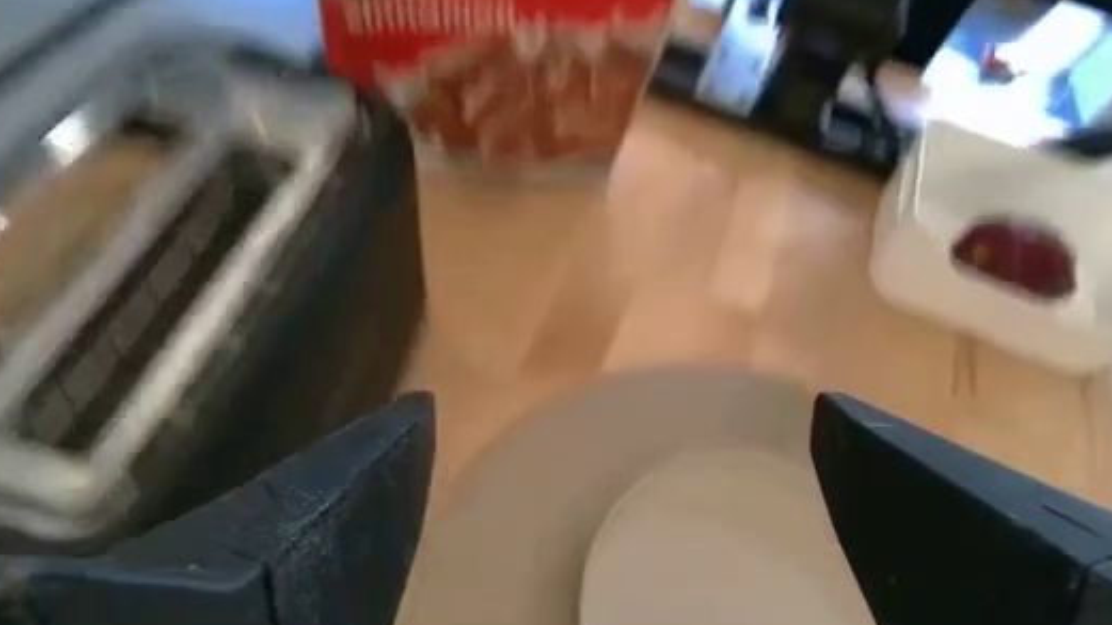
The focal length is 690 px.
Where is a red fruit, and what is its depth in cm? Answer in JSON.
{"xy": [1008, 248], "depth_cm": 49.0}
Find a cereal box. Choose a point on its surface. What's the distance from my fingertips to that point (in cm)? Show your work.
Where the fingertips would meet: pixel (621, 418), depth ~ 11.0 cm
Cereal box: pixel (496, 5), depth ~ 39.5 cm
Forward = object depth - fingertip depth = 39.5 - 11.0 = 28.5 cm
Right of the fingertips ~ -4.5 cm
Down from the fingertips ~ -18.7 cm
Distance = sqrt(forward**2 + right**2 + down**2) = sqrt(28.5**2 + (-4.5)**2 + (-18.7)**2) = 34.4 cm
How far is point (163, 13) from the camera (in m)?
1.841
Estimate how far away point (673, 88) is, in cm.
60.4
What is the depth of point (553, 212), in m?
0.522
